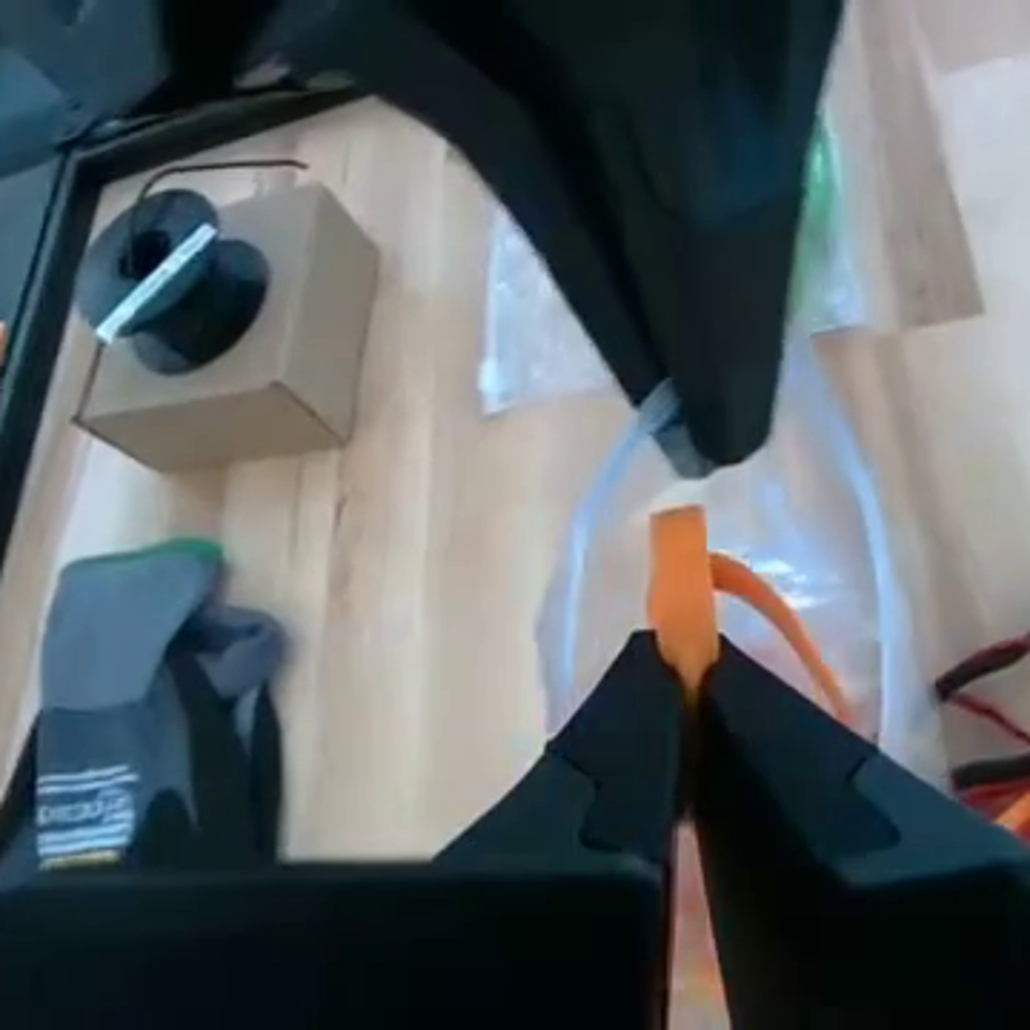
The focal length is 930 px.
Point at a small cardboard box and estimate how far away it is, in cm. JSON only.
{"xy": [264, 404], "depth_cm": 37.2}
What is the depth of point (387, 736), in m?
0.336
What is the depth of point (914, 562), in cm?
30.0
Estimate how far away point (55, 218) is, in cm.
52.5
